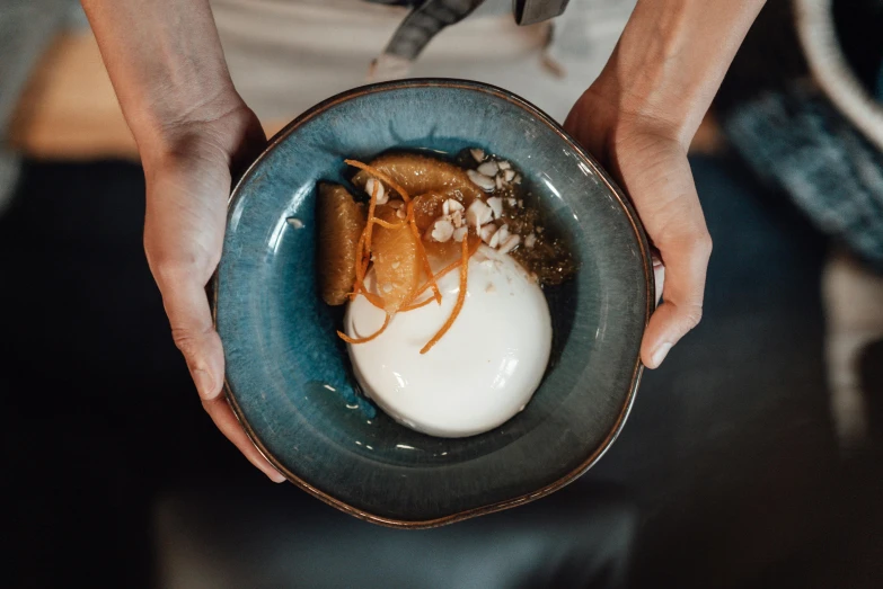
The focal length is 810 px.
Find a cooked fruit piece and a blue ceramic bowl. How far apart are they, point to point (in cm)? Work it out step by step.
Cooked fruit piece: at (423, 176), depth ≈ 36.8 cm
Blue ceramic bowl: at (316, 360), depth ≈ 37.1 cm
Gap in the image plane ≈ 9.8 cm
Depth gap = 37.1 − 36.8 = 0.3 cm
Straight-line distance = √(gap in the image plane² + depth gap²) = √(9.8² + 0.3²) = 9.8 cm
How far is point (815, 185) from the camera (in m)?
0.496
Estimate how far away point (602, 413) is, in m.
0.346
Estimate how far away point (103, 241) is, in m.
0.492
